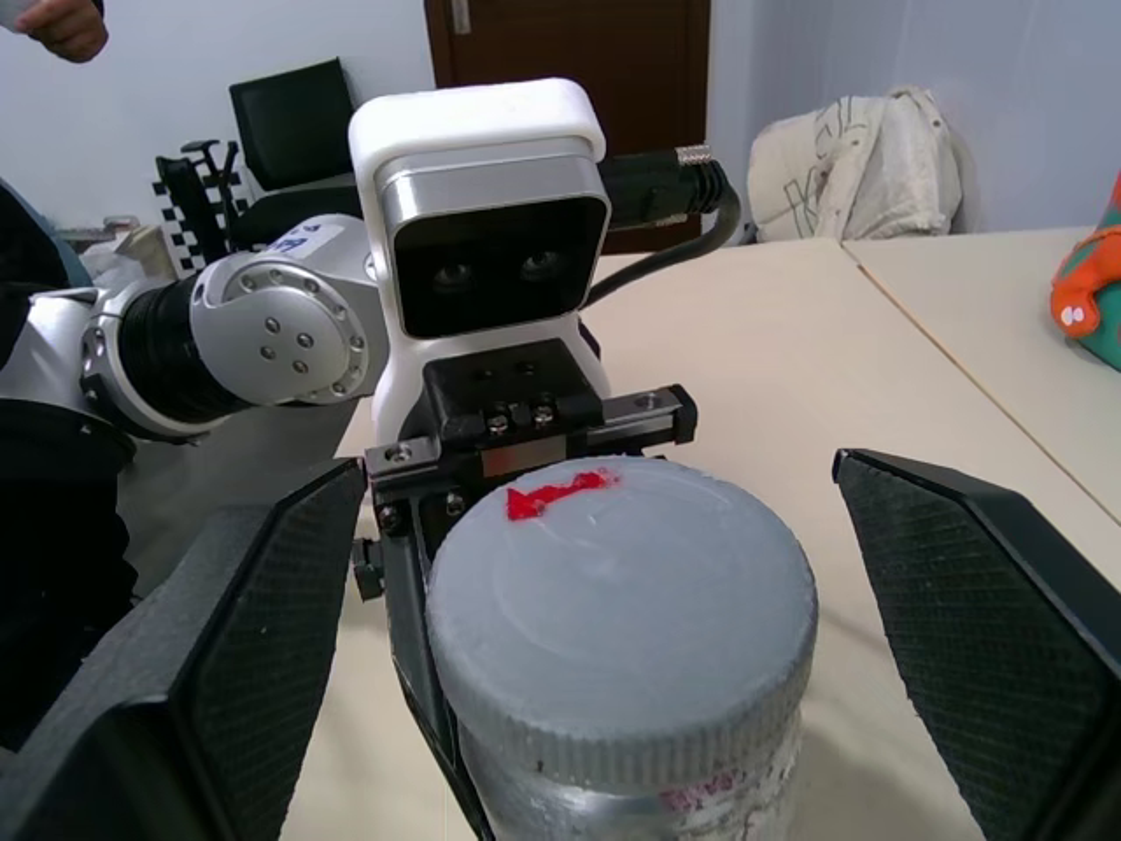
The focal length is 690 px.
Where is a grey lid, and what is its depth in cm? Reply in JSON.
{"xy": [624, 635], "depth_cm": 7.7}
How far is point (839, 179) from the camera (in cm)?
112.4
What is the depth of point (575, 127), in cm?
12.9
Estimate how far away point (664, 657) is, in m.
0.075
